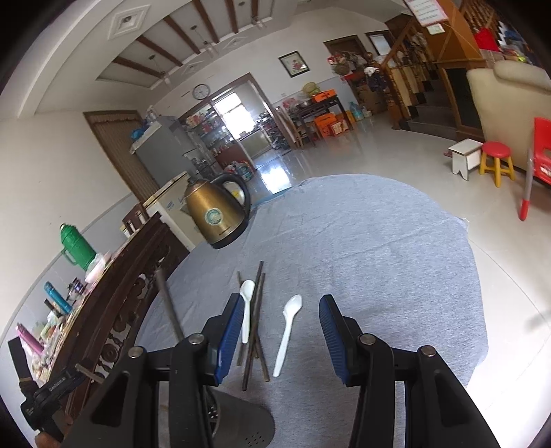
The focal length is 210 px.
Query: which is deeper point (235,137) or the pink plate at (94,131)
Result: The camera can't see the pink plate from here.
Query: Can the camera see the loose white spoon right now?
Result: Yes.
